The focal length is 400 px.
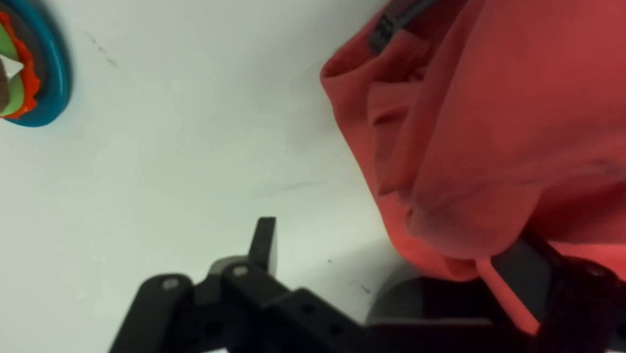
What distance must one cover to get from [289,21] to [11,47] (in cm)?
15.9

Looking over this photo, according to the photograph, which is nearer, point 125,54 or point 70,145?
point 125,54

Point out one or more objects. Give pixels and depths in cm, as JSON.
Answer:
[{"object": "table", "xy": [145, 202], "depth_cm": 27.9}, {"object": "red cloth", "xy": [542, 92], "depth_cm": 11.4}]

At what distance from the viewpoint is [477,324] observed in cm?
9.7

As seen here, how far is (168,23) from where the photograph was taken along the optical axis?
8.44 inches

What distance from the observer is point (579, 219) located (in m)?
0.132

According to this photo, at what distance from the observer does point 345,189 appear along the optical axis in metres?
0.225

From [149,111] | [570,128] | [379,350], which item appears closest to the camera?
[379,350]

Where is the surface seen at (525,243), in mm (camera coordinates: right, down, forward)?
(72, 23, 136)

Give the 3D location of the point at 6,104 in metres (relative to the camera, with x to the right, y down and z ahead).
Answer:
(-0.180, -0.042, 0.232)

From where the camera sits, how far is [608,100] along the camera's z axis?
10.9cm

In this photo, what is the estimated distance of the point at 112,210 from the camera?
29.3cm

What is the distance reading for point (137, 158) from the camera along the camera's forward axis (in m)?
0.263

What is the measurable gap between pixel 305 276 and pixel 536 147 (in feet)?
0.581

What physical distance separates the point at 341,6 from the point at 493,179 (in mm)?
107

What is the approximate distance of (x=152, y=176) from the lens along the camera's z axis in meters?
0.266

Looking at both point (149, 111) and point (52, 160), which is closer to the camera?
point (149, 111)
